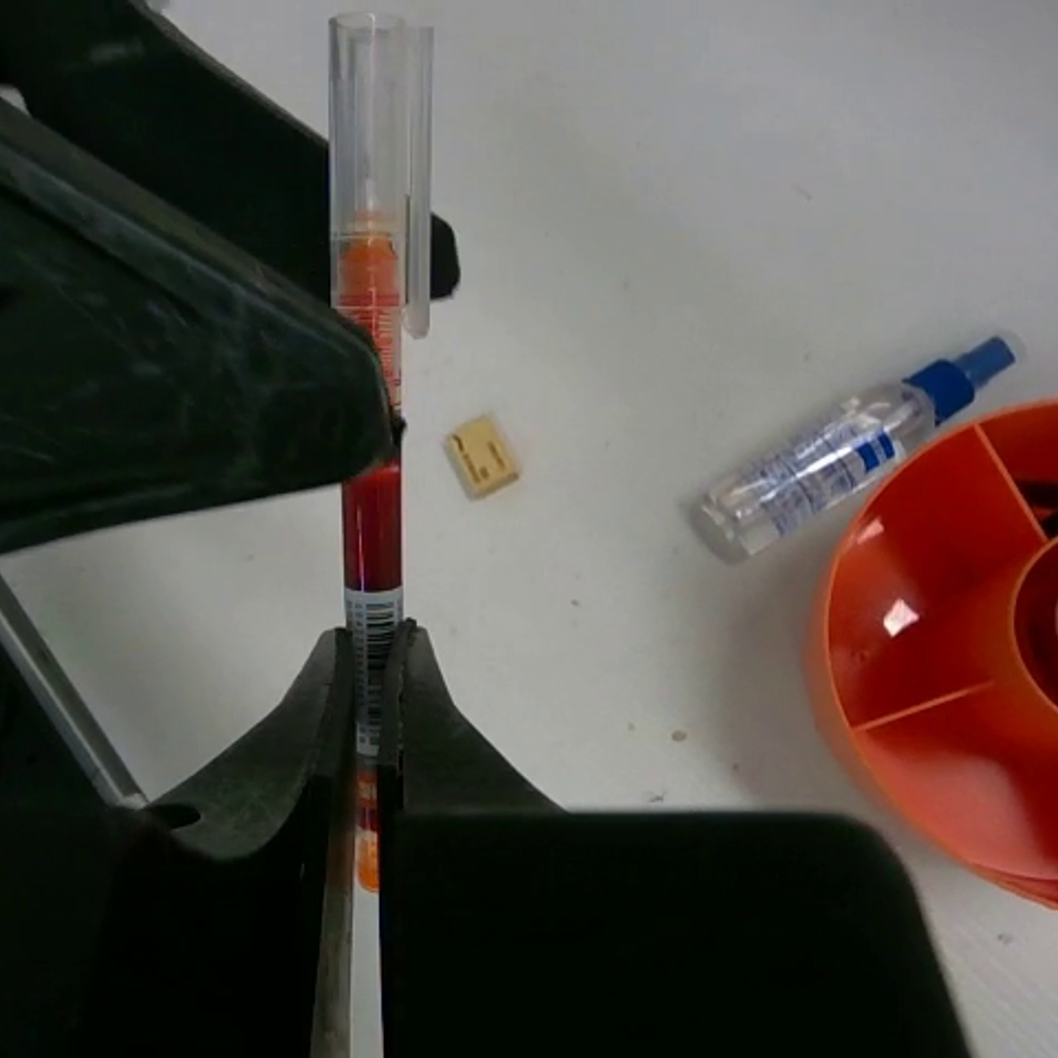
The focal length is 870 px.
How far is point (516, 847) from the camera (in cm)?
3.3
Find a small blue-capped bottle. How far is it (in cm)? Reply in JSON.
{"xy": [847, 452], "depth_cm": 33.6}
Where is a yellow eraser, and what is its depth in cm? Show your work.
Position in the image: (477, 455)
Endpoints: (463, 423), (497, 490)
Size in pixels = sqrt((497 - 463)^2 + (490 - 423)^2) = 75 px
True size ≈ 3.6 cm
Distance from the camera = focal length * true size / size in pixels = 870 * 3.6 / 75 = 41.8 cm
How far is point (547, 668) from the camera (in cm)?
37.9
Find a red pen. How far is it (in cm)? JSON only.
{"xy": [371, 519], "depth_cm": 13.7}
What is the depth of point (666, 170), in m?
0.42
